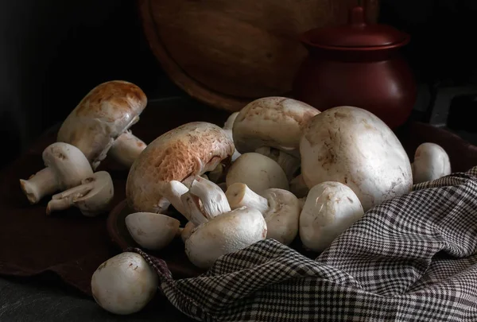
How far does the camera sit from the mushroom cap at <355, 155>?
From where the picture was taken, the mushroom cap at <355, 155> is about 795 millimeters away.

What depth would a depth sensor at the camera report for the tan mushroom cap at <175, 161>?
Along the camera's viewing axis, the tan mushroom cap at <175, 161> is 804 millimeters out.

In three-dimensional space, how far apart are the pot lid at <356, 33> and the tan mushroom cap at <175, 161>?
As the crow flies, the pot lid at <356, 33> to the tan mushroom cap at <175, 161> is 281 millimeters.

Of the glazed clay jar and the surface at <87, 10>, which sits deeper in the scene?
Between the glazed clay jar and the surface at <87, 10>, the one lying at greater depth is the surface at <87, 10>.

